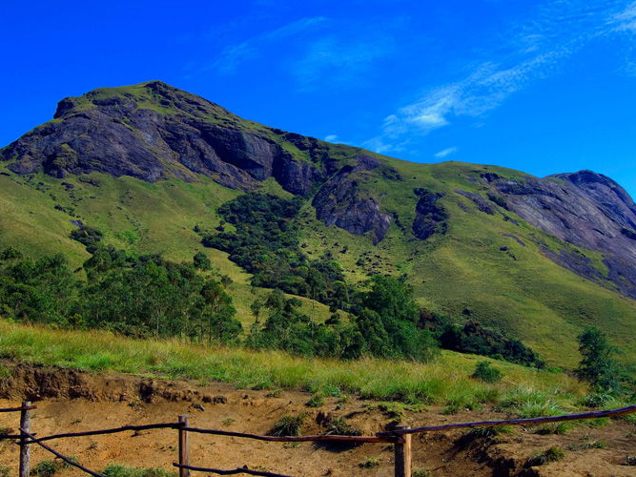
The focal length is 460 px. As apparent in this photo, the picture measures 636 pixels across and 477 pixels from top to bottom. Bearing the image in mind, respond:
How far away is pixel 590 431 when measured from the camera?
640 centimetres

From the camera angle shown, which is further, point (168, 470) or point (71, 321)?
point (71, 321)

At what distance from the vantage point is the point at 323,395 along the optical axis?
859 centimetres

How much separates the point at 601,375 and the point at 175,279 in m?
46.1

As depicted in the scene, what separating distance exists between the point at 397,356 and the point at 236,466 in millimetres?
21609

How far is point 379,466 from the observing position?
6.42 m

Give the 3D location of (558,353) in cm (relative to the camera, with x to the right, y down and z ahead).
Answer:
(3911, 1877, 7587)

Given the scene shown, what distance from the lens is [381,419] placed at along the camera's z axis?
7.27m

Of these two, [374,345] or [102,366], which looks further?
[374,345]

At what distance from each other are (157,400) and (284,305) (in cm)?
5127

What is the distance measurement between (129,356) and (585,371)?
5654cm

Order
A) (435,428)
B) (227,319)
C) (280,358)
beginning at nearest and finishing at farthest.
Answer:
(435,428)
(280,358)
(227,319)

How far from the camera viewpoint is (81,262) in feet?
256

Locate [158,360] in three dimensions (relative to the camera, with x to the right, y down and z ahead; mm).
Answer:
(-3693, 2821, 10529)

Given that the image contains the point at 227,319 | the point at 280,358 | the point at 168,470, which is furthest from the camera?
the point at 227,319

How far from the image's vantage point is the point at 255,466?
7.01 metres

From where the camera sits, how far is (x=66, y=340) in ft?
35.5

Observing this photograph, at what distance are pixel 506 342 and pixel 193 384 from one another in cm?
7890

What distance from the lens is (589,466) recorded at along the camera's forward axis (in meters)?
5.21

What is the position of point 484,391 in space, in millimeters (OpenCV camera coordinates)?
(2855, 2628, 7945)

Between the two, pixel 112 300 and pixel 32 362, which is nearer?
pixel 32 362

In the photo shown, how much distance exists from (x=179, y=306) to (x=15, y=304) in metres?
12.7

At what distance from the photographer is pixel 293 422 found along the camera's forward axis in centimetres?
760
